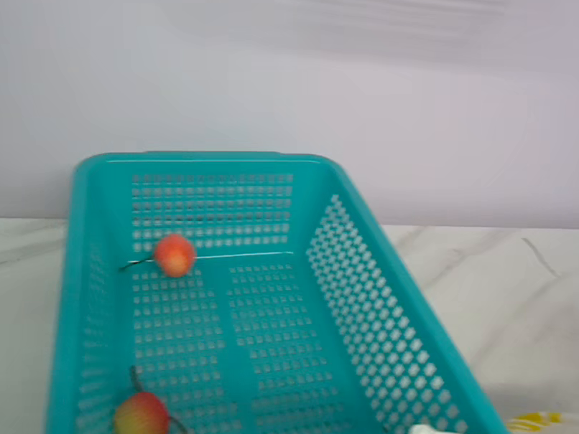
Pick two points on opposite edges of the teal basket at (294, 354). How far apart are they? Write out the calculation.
Physical size ≈ 26.3 cm
Edges: (52, 384), (475, 384)
Size in the image = 475 - 52 = 423 px
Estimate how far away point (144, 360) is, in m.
0.411
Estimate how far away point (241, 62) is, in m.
0.505
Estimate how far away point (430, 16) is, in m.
0.516
